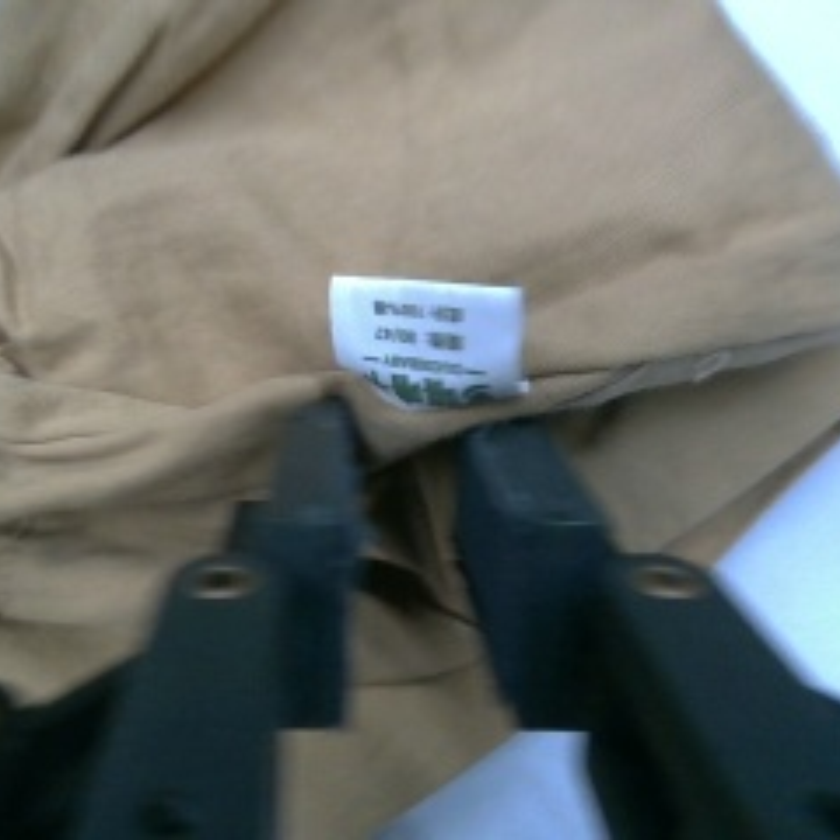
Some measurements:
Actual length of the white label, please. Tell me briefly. Best guess, 0.023 m.
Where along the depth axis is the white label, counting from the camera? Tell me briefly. The camera is 0.091 m from the white label.
